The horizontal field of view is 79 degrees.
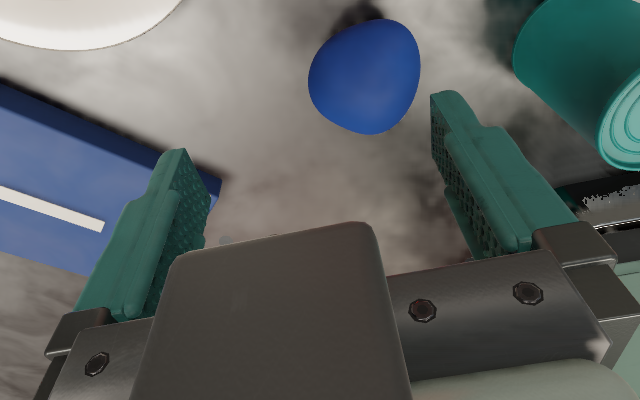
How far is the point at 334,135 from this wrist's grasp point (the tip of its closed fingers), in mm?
114

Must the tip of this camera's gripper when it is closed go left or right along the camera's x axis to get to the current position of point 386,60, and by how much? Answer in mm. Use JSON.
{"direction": "right", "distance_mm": 35}

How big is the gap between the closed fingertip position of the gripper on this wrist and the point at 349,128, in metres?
0.063

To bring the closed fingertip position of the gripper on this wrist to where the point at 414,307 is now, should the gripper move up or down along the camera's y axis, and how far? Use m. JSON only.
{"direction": "down", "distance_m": 0.039}

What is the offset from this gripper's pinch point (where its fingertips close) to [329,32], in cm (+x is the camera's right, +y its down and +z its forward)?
(0.9, -7.6, 6.6)

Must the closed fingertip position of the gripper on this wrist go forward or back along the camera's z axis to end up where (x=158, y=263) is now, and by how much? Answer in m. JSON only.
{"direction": "back", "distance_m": 0.041}

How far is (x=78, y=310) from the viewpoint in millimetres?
98

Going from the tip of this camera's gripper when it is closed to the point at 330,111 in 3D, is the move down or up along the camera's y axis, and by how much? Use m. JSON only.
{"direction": "up", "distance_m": 0.026}

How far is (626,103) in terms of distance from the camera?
0.166 meters

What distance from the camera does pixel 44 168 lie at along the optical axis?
246 millimetres

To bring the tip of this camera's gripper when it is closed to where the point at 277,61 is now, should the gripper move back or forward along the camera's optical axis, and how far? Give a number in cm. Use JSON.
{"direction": "forward", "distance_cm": 7.5}

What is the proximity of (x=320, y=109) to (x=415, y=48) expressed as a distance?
0.057m

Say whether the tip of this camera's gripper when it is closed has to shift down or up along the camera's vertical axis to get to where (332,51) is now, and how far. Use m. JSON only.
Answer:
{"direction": "up", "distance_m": 0.055}

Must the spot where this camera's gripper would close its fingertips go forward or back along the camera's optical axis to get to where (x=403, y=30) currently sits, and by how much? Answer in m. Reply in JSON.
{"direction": "forward", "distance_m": 0.036}

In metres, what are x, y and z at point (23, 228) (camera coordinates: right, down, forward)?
(-0.211, 0.020, 0.277)

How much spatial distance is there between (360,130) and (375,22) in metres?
0.054

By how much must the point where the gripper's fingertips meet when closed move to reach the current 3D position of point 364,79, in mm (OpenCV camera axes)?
(25, -38, 30)

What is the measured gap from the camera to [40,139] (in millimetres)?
232

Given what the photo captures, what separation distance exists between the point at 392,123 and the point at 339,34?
54 mm

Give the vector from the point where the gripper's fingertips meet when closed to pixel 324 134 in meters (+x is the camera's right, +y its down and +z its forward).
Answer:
(0.006, -0.025, 0.109)
